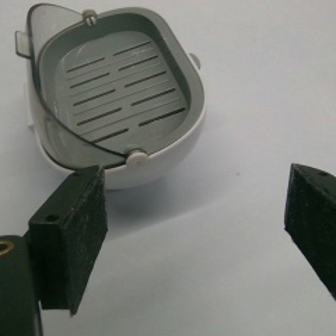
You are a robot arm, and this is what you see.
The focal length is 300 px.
<question>Determine whether pixel (73, 286) or the white plastic soap dish seen at (113, 105) is closer to the camera.</question>
<answer>pixel (73, 286)</answer>
<question>Is pixel (66, 238) at less than 6 inches from the camera?</question>
<answer>yes</answer>
<question>Is pixel (230, 66) more than 20 inches from where the picture was taken?</question>
<answer>no</answer>
<question>Roughly how far is pixel (305, 182) from the white plastic soap dish seen at (113, 105) in the actual scene in inches? No need to be exact.</question>
<answer>5</answer>
<question>camera to pixel (214, 296) distance pls
Use inches. No need to be exact.</question>
<answer>6</answer>
